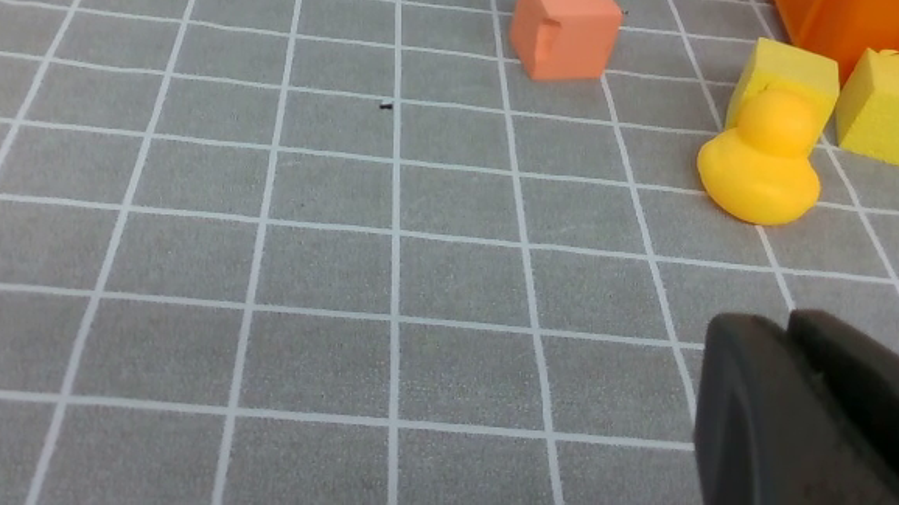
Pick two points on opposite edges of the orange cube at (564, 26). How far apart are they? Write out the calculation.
Physical span: about 5.3 cm
Opposite edges: (510, 26), (618, 26)
Apparent span = 618 - 510 = 108 px
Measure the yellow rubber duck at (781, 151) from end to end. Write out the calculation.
Physical span: about 5.1 cm
Opposite edges: (726, 208), (815, 117)
Apparent span = sqrt((815 - 726)^2 + (208 - 117)^2) = 127 px
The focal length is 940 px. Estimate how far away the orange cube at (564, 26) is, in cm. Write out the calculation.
Distance = focal length * physical span / apparent span = 940 * 5.3 / 108 = 46.1 cm
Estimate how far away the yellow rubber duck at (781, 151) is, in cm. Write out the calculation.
Distance = focal length * physical span / apparent span = 940 * 5.1 / 127 = 37.7 cm
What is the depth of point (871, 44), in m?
0.45
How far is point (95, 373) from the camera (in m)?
0.30
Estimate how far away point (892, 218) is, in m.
0.40
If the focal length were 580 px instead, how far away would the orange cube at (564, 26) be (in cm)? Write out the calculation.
Distance = focal length * physical span / apparent span = 580 * 5.3 / 108 = 28.5 cm
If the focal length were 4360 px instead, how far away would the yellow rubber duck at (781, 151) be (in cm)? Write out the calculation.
Distance = focal length * physical span / apparent span = 4360 * 5.1 / 127 = 175.1 cm
